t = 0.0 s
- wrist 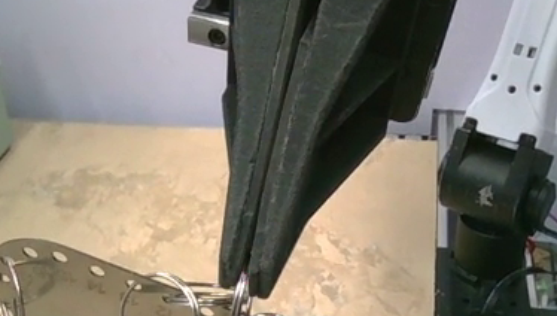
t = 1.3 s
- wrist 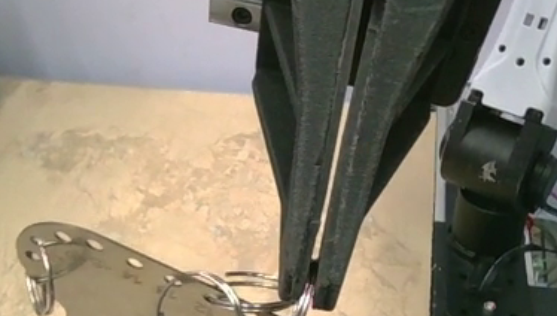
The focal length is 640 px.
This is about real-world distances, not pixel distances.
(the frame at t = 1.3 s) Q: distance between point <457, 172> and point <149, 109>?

Just about 42.9 centimeters.

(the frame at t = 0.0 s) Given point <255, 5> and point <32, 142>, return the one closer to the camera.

Going with point <255, 5>.

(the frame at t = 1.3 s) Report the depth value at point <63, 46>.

Somewhere near 89.7 centimeters.

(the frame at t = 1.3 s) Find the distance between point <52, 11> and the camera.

It's roughly 86.8 centimeters from the lens.

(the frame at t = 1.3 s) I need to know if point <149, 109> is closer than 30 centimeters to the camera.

Nope

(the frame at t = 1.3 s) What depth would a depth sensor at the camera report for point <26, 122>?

Somewhere near 78.1 centimeters.

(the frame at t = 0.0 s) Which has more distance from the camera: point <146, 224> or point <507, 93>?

Point <146, 224> is deeper.

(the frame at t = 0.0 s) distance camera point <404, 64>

I'd say 18.7 centimeters.

